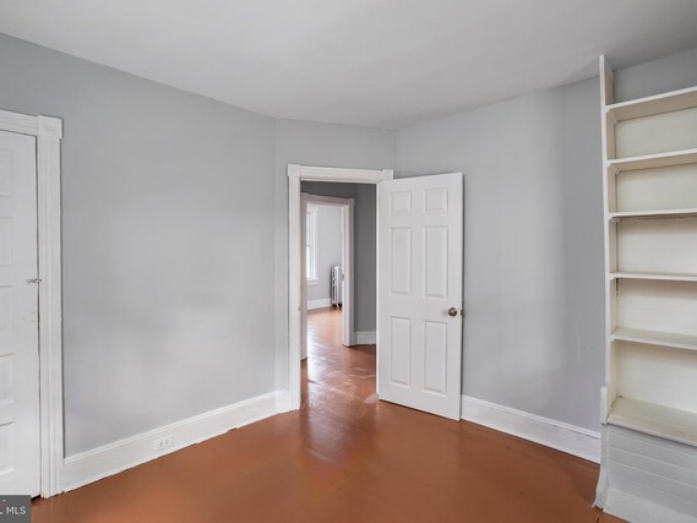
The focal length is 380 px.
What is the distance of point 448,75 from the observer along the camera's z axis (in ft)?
8.34

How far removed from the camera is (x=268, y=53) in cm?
221

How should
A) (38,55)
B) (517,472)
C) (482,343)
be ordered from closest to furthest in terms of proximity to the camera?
(38,55) < (517,472) < (482,343)

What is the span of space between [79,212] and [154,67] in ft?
3.36

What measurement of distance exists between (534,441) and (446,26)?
112 inches

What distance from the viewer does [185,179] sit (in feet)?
8.90

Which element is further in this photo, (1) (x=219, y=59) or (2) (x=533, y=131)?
(2) (x=533, y=131)

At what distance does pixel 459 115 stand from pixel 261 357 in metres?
2.69

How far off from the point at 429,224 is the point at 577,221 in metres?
1.11

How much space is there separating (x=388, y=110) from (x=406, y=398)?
2.56m

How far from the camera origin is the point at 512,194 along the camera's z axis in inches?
118

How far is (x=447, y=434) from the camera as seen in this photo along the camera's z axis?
118 inches

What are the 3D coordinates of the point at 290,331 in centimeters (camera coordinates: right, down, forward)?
(-52, 63, 338)

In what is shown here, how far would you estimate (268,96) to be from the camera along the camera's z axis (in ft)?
9.26

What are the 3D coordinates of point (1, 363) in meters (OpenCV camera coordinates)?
(-1.87, 0.55, 1.98)

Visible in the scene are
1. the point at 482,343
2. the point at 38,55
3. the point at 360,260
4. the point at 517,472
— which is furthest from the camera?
the point at 360,260

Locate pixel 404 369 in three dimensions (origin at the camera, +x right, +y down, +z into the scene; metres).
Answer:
(0.52, 1.00, 3.53)

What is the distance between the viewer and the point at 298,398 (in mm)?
3410

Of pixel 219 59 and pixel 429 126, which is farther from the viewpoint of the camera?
pixel 429 126

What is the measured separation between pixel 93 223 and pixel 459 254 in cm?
267

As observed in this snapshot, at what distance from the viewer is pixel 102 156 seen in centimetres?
231

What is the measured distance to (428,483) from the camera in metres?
2.35
